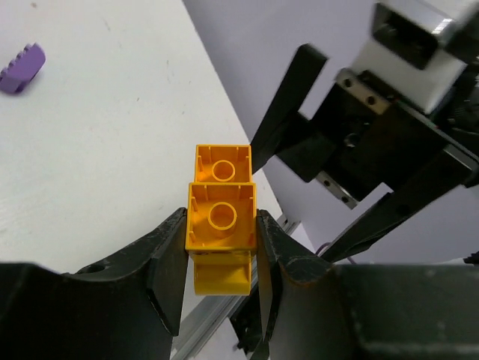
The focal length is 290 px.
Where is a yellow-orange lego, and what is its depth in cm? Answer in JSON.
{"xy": [220, 245], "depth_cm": 13.7}
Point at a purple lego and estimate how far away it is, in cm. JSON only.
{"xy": [16, 76], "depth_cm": 31.6}
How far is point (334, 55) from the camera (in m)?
0.646
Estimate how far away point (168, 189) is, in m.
0.477
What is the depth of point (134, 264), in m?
0.079
